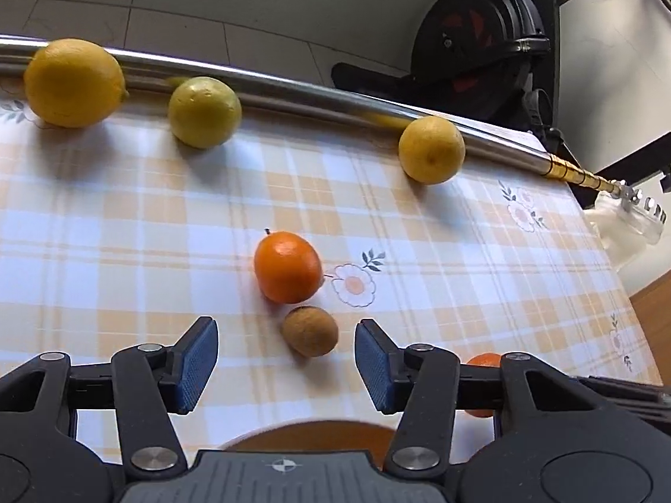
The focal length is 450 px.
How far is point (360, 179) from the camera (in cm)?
33.3
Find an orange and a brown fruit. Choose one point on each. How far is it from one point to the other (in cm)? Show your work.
Orange: at (288, 270), depth ≈ 22.5 cm
Brown fruit: at (308, 329), depth ≈ 21.8 cm
Gap in the image plane ≈ 3.1 cm
Depth gap = 22.5 − 21.8 = 0.7 cm
Straight-line distance = √(gap in the image plane² + depth gap²) = √(3.1² + 0.7²) = 3.2 cm
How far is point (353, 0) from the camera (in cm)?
129.7
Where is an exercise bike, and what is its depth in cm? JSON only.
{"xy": [486, 50], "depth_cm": 103.8}
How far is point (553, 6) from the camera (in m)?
0.863
